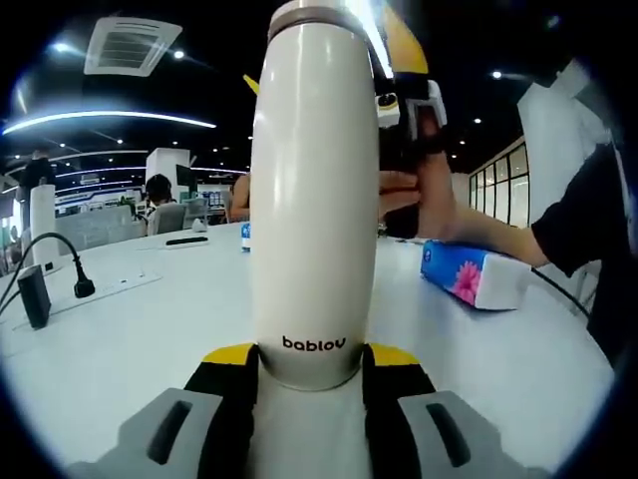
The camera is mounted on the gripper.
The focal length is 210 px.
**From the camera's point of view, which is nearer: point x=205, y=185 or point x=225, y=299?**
point x=225, y=299

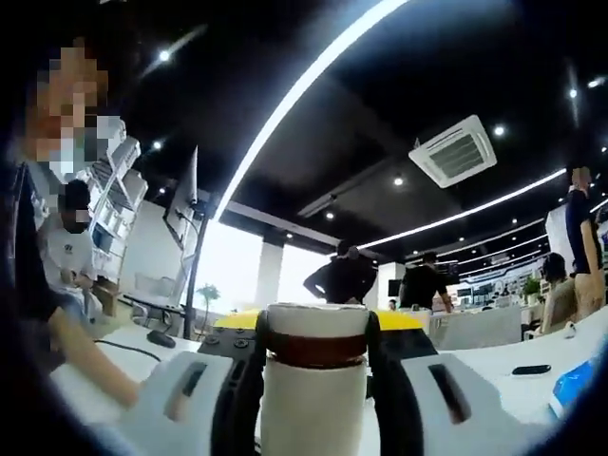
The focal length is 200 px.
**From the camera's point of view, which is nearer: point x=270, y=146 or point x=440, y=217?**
point x=270, y=146

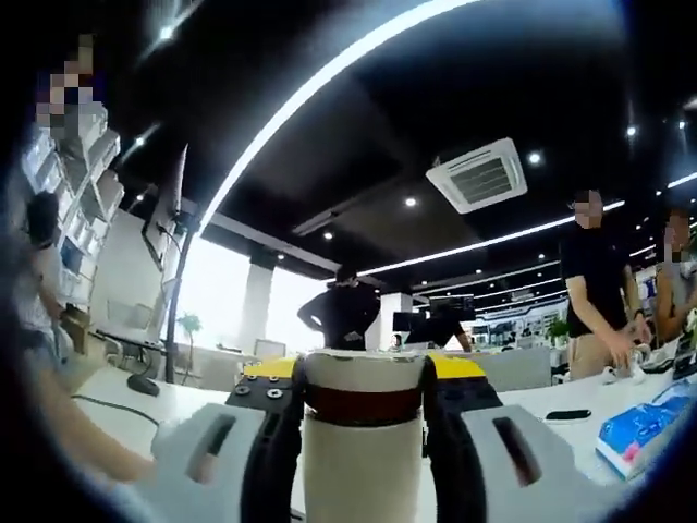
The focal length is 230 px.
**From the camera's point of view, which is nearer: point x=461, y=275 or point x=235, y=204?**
point x=235, y=204

